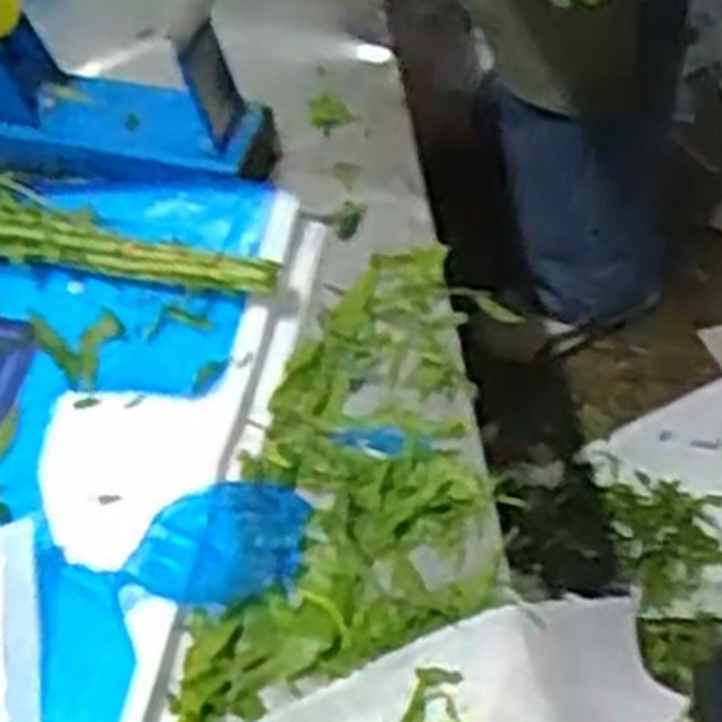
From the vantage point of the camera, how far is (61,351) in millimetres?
764

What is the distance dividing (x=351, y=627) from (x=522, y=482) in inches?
37.72

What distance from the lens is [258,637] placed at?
0.68 metres

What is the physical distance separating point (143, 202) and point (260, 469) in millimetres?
189

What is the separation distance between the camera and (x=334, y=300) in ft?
2.69

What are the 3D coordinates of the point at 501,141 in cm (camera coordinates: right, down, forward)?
(16.2, -25.2, 157.0)

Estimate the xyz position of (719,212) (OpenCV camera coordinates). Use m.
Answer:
(0.482, -0.199, 1.808)

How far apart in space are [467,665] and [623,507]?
94.9cm

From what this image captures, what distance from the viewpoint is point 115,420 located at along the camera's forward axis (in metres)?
0.74

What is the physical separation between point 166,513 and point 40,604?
6.9 centimetres

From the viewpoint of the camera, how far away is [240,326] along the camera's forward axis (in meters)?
0.78

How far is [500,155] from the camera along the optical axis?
1573 mm

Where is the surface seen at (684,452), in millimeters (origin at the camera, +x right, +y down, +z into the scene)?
(385, 110, 1617)

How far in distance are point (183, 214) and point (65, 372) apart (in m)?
0.12

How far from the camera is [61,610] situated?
2.227 ft

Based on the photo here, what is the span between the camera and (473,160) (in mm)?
1571

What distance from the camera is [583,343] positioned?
166.1cm

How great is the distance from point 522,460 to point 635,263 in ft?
0.89
